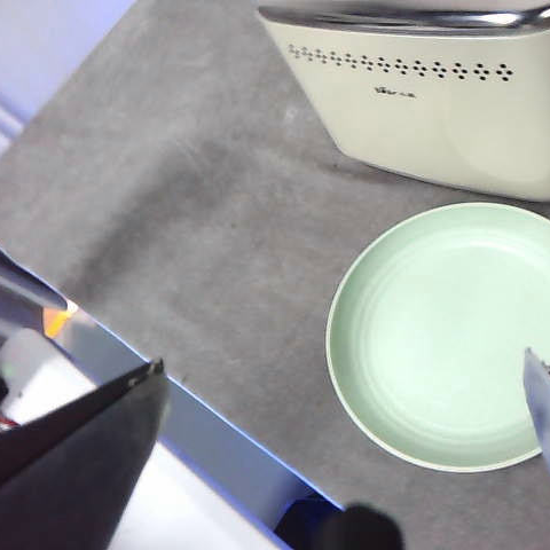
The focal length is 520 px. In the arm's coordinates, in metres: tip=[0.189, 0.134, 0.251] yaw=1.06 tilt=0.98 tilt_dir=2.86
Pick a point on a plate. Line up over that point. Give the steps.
Plate: pixel (468, 332)
Spot straight below the gripper: (472, 512)
Error right in the image: about 0.013 m
Error up in the image: about 0.118 m
Image right, in the arm's axes = (cos(yaw), sin(yaw)) = (cos(1.06), sin(1.06)) = (0.489, 0.872)
Image up, in the arm's axes = (-sin(yaw), cos(yaw)) = (-0.872, 0.489)
Move = error right * image right + error up * image up = 0.013 * (0.489, 0.872) + 0.118 * (-0.872, 0.489) = (-0.097, 0.069) m
Goal = tip + move = (0.189, 0.134) + (-0.097, 0.069) = (0.092, 0.203) m
Length of the move = sqrt((-0.097)^2 + 0.069^2) = 0.119 m
Lined up already (within 0.02 m)? 0.119 >= 0.02, so no
